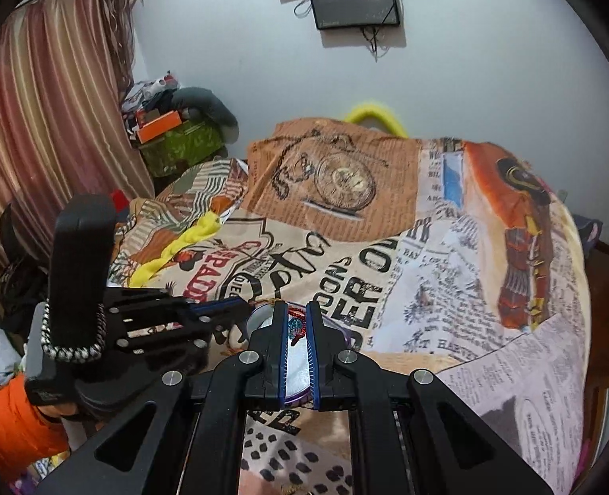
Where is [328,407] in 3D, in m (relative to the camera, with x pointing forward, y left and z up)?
(0.068, -0.009, -0.052)

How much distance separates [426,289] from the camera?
242 mm

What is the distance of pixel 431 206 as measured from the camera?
0.439 m

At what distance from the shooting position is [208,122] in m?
1.410

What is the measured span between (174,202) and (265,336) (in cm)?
100.8

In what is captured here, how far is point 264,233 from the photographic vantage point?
0.470 meters

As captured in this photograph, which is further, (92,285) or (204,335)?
(204,335)

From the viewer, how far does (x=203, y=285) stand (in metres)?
0.300

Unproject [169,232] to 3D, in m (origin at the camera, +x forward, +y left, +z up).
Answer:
(0.736, 0.455, 0.052)

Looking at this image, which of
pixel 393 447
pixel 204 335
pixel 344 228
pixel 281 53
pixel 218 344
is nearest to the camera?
pixel 393 447

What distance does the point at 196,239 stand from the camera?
49.5 cm

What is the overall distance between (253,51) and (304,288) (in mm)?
1445

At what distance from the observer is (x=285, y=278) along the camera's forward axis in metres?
0.311

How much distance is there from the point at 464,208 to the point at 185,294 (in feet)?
1.668

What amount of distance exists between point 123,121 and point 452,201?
195.1 cm

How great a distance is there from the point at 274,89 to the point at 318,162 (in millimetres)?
1050

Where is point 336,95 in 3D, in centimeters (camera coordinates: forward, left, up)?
(111.1, -17.7, 80.0)

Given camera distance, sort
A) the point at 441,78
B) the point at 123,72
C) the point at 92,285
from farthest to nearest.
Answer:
the point at 123,72
the point at 441,78
the point at 92,285

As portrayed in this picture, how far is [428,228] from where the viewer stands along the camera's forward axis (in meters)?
0.314

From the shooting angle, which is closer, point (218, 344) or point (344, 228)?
point (218, 344)

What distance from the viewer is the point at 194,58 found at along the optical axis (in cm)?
118.2

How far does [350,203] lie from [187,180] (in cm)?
83.7
